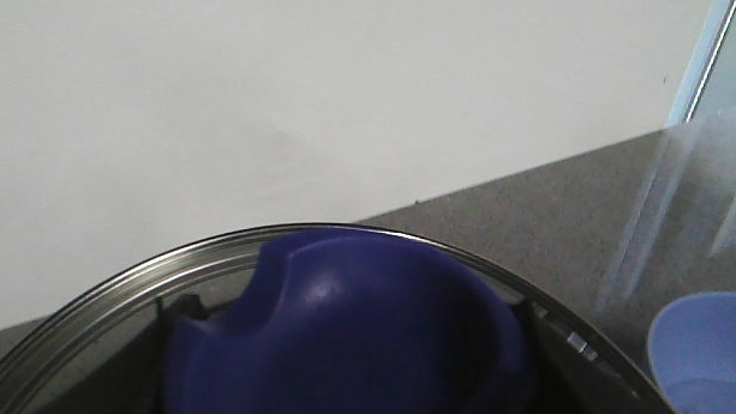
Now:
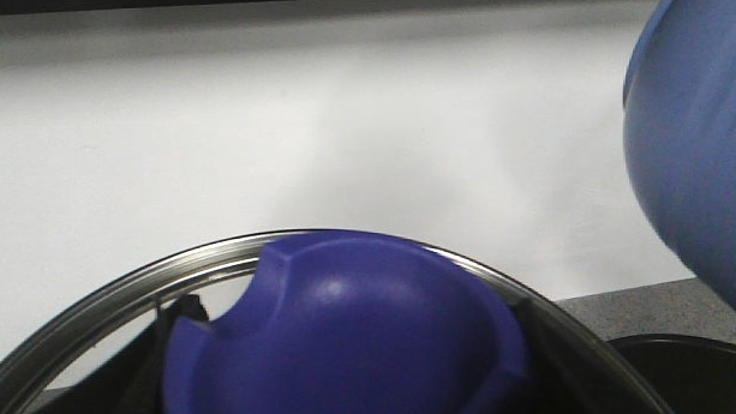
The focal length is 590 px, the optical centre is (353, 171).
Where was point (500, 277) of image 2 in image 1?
moved
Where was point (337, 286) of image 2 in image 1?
moved
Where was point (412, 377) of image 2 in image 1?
moved
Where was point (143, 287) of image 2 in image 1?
moved
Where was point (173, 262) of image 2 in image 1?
moved
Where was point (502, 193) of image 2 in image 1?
[147, 116]
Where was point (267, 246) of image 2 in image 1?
moved
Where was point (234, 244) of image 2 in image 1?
moved
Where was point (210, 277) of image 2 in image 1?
moved
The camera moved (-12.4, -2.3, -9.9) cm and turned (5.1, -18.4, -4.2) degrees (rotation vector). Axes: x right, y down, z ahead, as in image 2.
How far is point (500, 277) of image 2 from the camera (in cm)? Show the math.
Same point in image 1: it moved, so can't triangulate
Depth ≈ 17.9 cm
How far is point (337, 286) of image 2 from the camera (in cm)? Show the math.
Same point in image 1: it moved, so can't triangulate
Depth ≈ 11.4 cm
